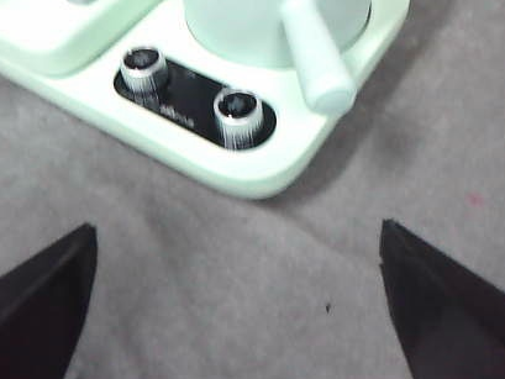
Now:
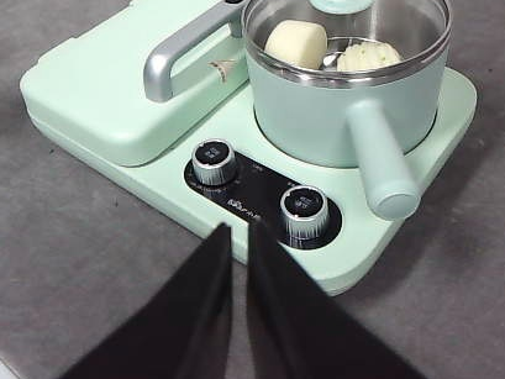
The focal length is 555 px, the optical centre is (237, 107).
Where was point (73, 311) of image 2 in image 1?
[4, 228]
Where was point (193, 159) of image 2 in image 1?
[121, 67]
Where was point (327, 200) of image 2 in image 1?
[261, 103]
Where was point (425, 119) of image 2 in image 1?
[359, 15]
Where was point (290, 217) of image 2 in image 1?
[224, 122]
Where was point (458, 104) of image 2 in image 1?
[392, 1]
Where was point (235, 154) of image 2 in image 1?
[165, 60]
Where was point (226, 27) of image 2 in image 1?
out of view
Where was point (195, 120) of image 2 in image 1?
[122, 25]
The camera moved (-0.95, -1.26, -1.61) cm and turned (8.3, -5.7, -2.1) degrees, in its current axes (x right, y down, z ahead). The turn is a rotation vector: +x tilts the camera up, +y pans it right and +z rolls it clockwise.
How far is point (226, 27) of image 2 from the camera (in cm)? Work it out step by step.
Same point in image 1: out of view, so can't triangulate
Estimated depth: about 51.0 cm
